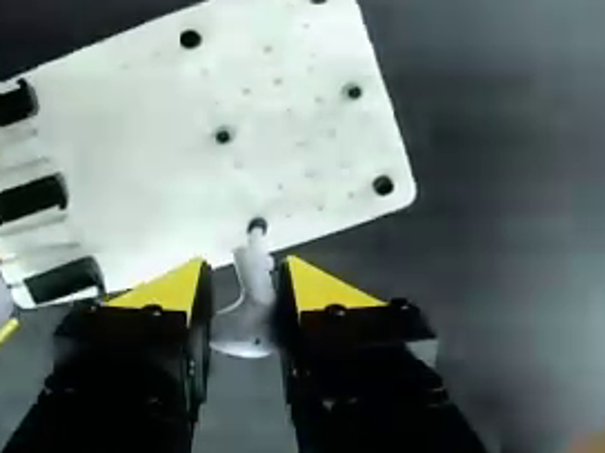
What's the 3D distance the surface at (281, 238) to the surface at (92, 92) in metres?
Approx. 0.150 m.
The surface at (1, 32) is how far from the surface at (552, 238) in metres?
Approx. 0.419 m.
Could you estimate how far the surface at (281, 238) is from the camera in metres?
Approx. 0.297 m.
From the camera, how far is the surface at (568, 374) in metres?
Approx. 0.358 m.
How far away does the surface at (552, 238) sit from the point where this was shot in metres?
Approx. 0.314 m.
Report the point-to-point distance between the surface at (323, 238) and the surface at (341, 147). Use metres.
Approx. 0.061 m.
